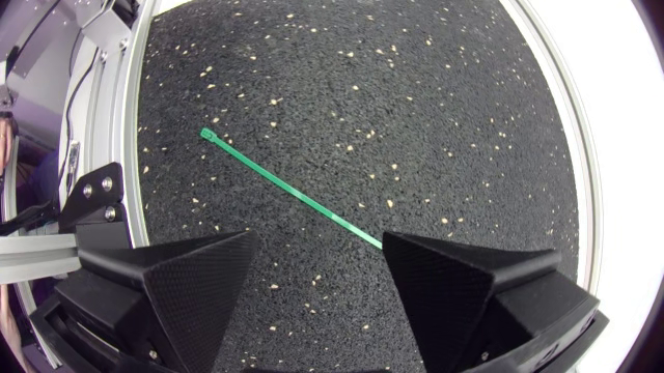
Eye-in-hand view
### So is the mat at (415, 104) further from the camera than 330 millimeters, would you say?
No.

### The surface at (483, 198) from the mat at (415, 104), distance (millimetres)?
Roughly 121 millimeters.

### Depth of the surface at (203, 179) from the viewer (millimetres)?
Roughly 194 millimeters.

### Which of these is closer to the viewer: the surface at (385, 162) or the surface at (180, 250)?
The surface at (180, 250).

